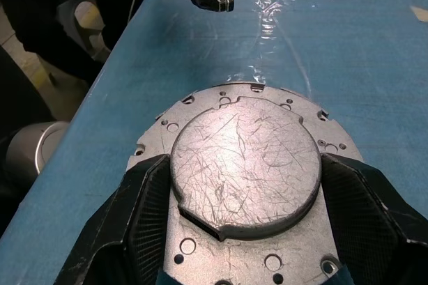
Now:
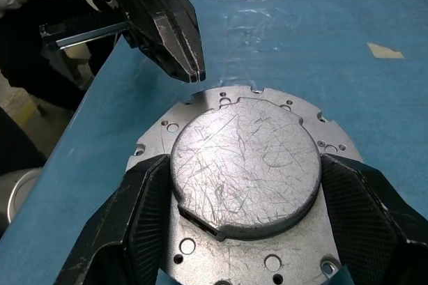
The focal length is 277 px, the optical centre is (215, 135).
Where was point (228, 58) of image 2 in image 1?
[263, 16]
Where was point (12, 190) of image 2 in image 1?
[39, 139]
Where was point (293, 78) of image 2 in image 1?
[332, 37]
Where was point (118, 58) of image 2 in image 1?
[148, 13]
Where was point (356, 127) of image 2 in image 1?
[399, 85]
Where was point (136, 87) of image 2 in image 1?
[168, 40]
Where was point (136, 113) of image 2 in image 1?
[169, 64]
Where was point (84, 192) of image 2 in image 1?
[121, 135]
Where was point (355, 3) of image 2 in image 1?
out of view
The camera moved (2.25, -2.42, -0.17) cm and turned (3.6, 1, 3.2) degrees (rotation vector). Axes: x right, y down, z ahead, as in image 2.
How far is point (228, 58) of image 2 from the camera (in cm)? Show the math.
Match in image 1: (263, 16)
Lens distortion: small
Corrected for the turn = (263, 16) rotated by (-3.6, -1, -3.2) degrees = (251, 34)
Shift in y = 34 - 58 = -24 px
Pixels from centre = 34 - 135 = -101 px
Depth = (focal length · move down - pixels from centre · move ahead) / shift = (277 · (-2.42) - (-101) · (-0.17)) / (-24) = (-670.34 - 17.17) / (-24) = -687.51 / (-24) = 28.6 cm
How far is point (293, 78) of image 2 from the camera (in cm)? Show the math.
Match in image 1: (332, 37)
Lens distortion: small
Corrected for the turn = (332, 37) rotated by (-3.6, -1, -3.2) degrees = (319, 51)
Shift in y = 51 - 78 = -27 px
Pixels from centre = 51 - 135 = -84 px
Depth = (focal length · move down - pixels from centre · move ahead) / shift = (277 · (-2.42) - (-84) · (-0.17)) / (-27) = (-670.34 - 14.28) / (-27) = -684.62 / (-27) = 25.4 cm
